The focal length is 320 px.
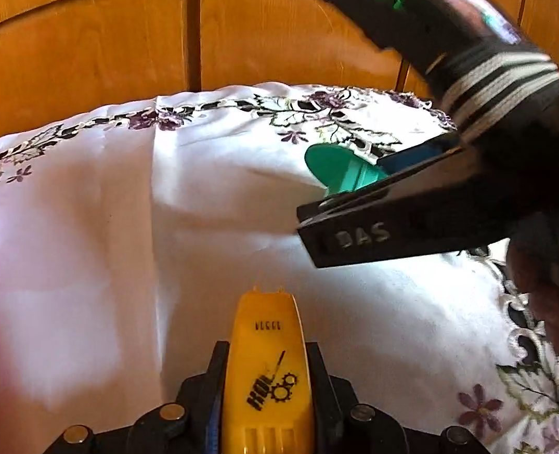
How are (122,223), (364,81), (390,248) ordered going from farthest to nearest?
(364,81)
(122,223)
(390,248)

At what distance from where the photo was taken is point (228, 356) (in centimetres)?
8.9

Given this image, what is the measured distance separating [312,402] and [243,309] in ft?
0.13

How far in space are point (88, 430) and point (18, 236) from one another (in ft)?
0.55

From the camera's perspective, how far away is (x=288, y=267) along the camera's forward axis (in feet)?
0.55

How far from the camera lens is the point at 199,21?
0.36 m

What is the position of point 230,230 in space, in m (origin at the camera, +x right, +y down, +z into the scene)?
(-0.028, 0.002, 0.185)

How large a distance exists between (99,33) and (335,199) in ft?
1.28

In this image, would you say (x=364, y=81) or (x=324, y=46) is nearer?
(x=324, y=46)

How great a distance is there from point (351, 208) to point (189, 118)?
246mm

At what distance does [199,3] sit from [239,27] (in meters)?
0.07

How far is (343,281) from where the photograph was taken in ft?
0.54

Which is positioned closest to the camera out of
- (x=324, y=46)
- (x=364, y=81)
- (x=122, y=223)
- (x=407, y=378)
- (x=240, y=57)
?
(x=407, y=378)

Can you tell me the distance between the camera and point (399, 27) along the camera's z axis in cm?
7.1

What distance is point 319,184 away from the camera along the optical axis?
233 mm

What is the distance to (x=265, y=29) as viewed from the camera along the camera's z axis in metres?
0.40

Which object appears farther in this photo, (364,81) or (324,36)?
(364,81)

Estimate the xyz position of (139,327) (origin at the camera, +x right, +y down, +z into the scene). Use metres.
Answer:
(-0.062, 0.043, 0.126)

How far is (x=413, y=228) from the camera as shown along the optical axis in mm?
86

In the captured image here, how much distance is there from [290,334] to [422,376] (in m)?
0.07

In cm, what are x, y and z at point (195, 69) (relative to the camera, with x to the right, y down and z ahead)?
(-11.4, -22.7, 40.5)

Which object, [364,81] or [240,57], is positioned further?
[364,81]

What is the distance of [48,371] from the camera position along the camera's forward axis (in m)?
0.10
